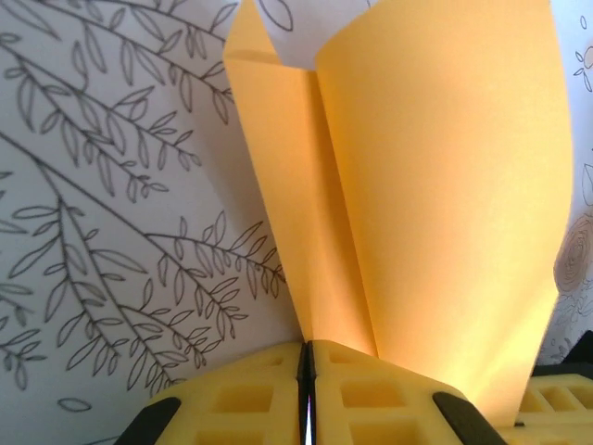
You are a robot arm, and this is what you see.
Measured from the camera, the spot at pixel (346, 289) is 89 mm away.
Measured from the camera, the spot at pixel (410, 190) is 77 mm away.
Measured from the camera, the spot at pixel (28, 322) is 60 mm away.
Measured from the camera, the spot at pixel (411, 227) is 79 mm away.
Measured from the camera, the spot at pixel (97, 162) is 60 mm away.
Measured from the camera, the spot at pixel (167, 41) is 62 mm away.
